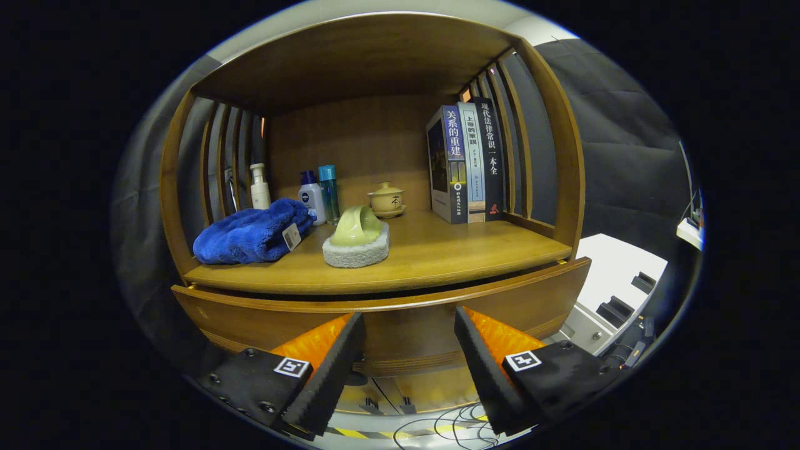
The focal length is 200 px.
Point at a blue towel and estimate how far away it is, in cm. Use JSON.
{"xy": [250, 234], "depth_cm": 20.9}
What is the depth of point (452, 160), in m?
0.331
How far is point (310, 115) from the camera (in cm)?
44.1
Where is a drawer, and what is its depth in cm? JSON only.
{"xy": [400, 315], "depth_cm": 13.3}
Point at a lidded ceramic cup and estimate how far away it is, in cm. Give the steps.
Position in the image: (387, 200)
Endpoints: (370, 203), (402, 197)
Size in pixels = √((402 - 370)² + (203 - 197)²) = 33 px
Actual size ≈ 7.5 cm
Distance from the camera = focal length · actual size / size in pixels = 200 · 7.5 / 33 = 45.5 cm
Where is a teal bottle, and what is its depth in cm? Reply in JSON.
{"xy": [329, 191], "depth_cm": 43.2}
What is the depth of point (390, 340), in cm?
13.8
